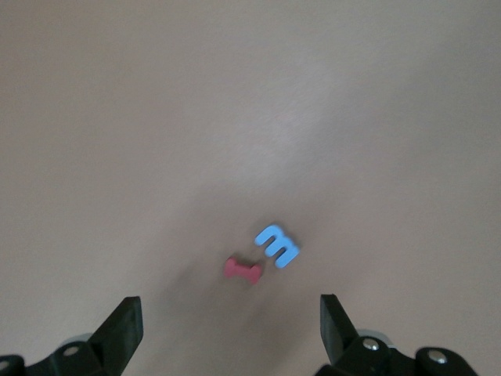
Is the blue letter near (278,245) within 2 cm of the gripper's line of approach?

No

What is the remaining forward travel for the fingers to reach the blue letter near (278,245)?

Roughly 104 mm

